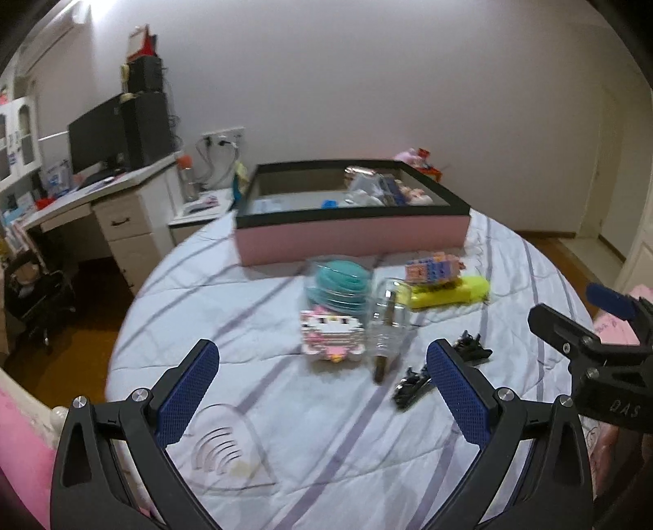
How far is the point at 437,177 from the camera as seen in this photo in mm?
1193

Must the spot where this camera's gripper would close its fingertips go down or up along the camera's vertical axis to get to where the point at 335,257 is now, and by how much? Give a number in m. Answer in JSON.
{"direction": "up", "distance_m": 0.047}

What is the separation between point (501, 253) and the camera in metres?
0.274

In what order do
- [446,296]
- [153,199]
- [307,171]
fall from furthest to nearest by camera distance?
[153,199]
[307,171]
[446,296]

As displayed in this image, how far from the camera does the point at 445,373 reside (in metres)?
0.086

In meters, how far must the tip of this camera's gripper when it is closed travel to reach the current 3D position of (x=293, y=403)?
0.055

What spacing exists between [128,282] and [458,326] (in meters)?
1.379

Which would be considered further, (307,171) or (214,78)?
(214,78)

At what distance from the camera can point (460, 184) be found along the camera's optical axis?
145.1cm

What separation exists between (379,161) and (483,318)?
13.84 inches

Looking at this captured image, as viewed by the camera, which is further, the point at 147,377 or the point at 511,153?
the point at 511,153

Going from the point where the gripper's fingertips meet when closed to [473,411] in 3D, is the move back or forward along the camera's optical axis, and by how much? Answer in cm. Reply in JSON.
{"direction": "back", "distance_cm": 6.9}

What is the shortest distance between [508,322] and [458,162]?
1568mm

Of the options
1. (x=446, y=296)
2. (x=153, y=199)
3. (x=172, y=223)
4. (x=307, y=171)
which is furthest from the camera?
(x=172, y=223)

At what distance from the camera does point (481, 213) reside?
1.588 meters

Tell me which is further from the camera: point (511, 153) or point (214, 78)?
point (511, 153)

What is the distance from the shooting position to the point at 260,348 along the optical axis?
0.179 metres

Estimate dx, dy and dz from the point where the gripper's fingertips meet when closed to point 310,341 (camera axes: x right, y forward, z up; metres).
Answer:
(-0.006, 0.032, -0.014)

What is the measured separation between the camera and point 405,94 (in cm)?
110.5

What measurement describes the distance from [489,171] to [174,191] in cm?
199.3

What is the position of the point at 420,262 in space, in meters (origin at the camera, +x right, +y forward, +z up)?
(0.091, 0.214, 0.005)

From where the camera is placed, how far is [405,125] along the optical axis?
121.5 centimetres

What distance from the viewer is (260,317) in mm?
205

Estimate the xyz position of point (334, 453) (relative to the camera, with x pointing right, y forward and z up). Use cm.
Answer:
(0.8, 11.4, -10.5)

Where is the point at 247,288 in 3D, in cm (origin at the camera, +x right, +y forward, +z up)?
(-7.1, 23.7, -1.9)

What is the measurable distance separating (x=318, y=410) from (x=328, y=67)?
142.0 centimetres

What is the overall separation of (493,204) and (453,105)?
832mm
